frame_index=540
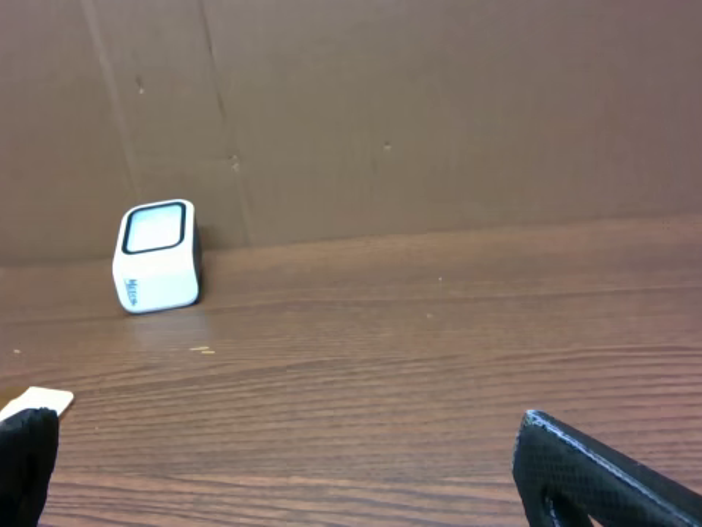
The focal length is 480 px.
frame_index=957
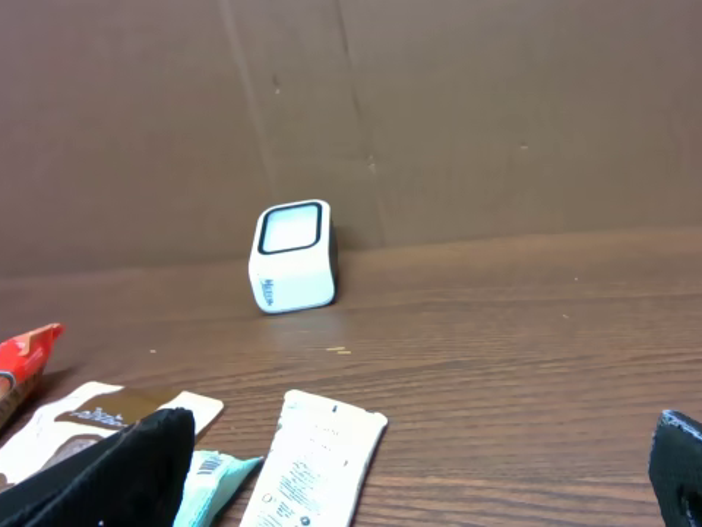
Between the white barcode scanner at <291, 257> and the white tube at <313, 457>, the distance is 10.5 inches.
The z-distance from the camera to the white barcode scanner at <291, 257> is 20.3 inches.
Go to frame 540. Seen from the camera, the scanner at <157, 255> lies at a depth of 20.3 inches.
